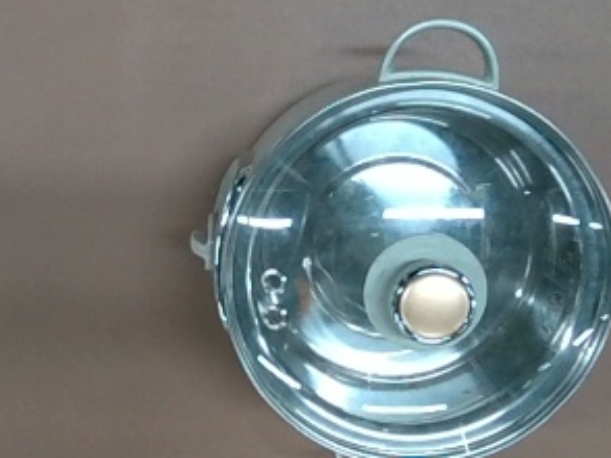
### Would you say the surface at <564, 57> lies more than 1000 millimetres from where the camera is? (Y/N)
N

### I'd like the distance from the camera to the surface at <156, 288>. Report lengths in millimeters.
623 millimetres

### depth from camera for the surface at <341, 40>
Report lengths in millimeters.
595 millimetres

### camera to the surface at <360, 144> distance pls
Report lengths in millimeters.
575 millimetres

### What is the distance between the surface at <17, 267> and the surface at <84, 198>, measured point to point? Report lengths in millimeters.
77 millimetres

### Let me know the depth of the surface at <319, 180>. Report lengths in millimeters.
578 millimetres

